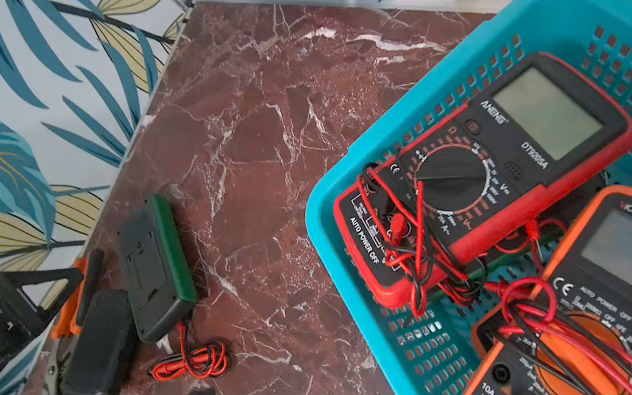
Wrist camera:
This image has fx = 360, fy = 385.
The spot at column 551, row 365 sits 18.4 cm from the camera.
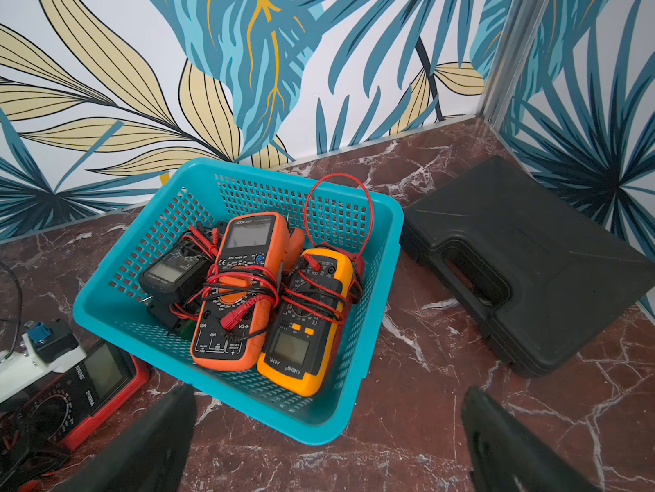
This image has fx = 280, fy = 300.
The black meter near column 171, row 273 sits 35.8 cm from the camera.
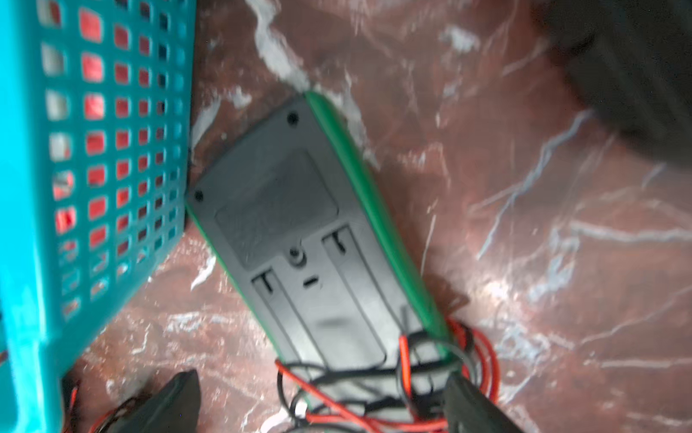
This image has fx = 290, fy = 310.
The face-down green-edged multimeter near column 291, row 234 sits 13.0 cm from the camera.
